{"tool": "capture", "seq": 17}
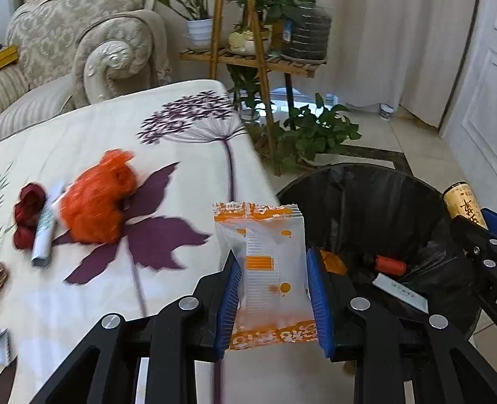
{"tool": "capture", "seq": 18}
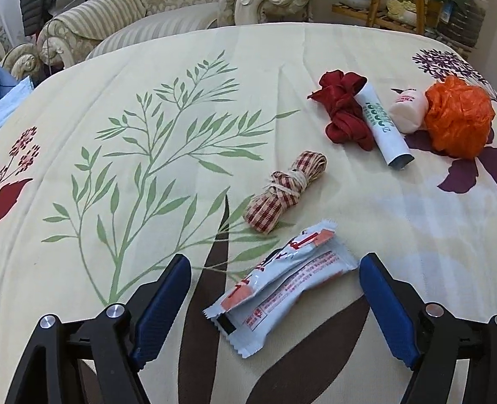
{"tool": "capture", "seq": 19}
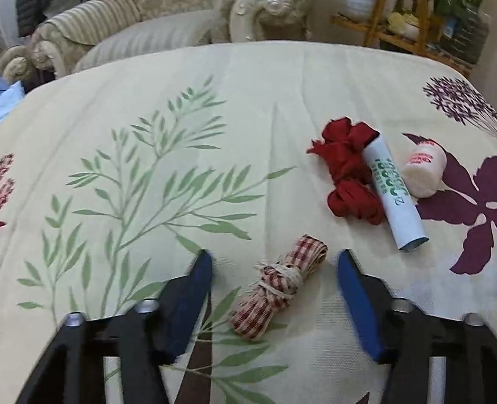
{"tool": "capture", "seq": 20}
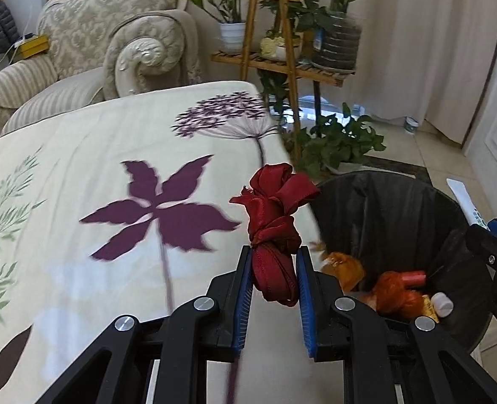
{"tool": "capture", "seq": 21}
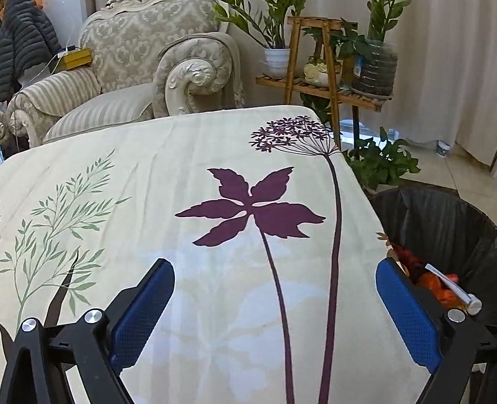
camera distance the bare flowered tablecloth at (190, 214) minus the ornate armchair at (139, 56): -108.7 cm
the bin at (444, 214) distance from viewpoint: 32.8 cm
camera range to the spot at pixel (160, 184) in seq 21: 29.4 cm
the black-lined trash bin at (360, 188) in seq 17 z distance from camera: 32.3 cm
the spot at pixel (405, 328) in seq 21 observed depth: 7.5 cm
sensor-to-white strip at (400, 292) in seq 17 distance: 28.7 cm
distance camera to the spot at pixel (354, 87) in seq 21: 87.4 cm
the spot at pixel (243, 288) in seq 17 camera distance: 10.7 cm
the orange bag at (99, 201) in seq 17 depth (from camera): 15.2 cm
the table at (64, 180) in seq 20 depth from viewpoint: 23.4 cm
